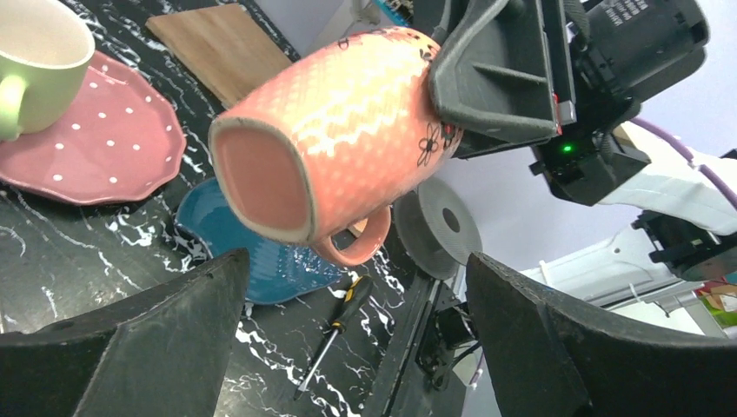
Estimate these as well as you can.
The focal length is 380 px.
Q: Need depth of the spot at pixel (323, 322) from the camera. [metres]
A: 0.481 m.
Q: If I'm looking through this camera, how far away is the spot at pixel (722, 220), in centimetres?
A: 36.0 cm.
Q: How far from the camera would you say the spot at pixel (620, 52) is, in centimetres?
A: 22.1 cm.
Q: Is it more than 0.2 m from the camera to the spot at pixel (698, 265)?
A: Yep.
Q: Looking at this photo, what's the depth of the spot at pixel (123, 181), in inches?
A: 14.8 in.
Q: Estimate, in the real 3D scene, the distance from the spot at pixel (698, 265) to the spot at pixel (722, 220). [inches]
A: 2.7 in.
